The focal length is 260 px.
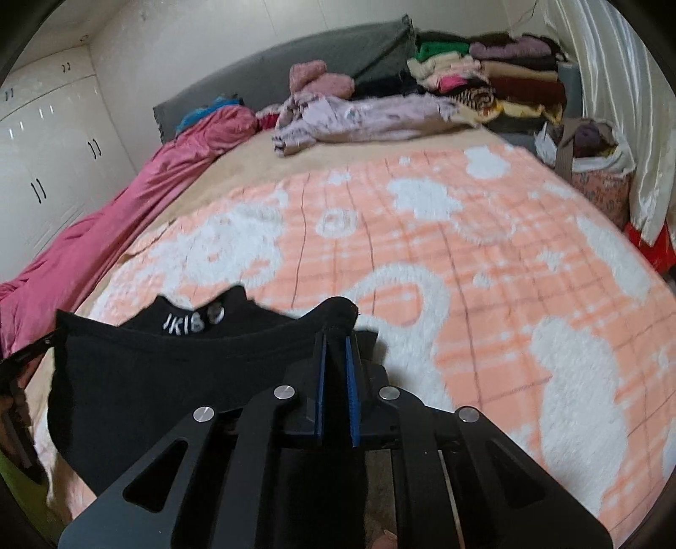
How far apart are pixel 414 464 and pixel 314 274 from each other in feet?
0.77

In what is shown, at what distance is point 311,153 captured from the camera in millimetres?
656

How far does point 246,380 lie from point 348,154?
54.0 centimetres

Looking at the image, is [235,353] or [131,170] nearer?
[235,353]

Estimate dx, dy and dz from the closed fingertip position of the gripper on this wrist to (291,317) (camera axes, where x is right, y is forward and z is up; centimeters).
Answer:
(-3.9, 9.0, 0.2)

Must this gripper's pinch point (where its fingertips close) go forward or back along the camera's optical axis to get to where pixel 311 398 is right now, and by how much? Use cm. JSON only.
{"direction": "back", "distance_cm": 5.5}

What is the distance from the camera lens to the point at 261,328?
215 mm

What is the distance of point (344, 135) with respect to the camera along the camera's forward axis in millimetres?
629

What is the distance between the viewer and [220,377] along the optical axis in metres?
0.18

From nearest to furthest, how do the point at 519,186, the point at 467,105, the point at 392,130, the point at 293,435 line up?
the point at 293,435 < the point at 519,186 < the point at 392,130 < the point at 467,105

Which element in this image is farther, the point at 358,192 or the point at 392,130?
the point at 392,130

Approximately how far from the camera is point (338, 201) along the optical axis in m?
0.38

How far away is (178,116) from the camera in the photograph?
5.044 ft

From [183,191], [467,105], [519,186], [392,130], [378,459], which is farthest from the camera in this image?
[467,105]

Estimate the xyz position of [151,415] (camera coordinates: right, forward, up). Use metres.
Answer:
(-0.156, 0.155, -0.118)

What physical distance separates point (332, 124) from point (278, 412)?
0.78m

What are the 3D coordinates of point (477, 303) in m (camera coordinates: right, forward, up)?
(0.118, 0.192, -0.021)

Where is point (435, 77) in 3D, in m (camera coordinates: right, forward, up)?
(0.540, 1.019, 1.084)

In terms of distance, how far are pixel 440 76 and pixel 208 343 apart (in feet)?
5.03

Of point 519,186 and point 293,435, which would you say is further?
point 519,186

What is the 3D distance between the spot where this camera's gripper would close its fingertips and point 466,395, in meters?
0.09

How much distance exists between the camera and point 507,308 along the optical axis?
17.9 cm

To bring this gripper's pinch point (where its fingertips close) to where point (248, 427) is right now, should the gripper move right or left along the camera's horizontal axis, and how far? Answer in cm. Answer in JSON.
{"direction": "left", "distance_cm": 2.5}

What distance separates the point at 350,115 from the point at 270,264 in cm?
67.4

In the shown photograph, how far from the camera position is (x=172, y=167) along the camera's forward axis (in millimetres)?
841

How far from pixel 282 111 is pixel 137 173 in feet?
7.69

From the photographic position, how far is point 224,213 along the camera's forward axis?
470 mm
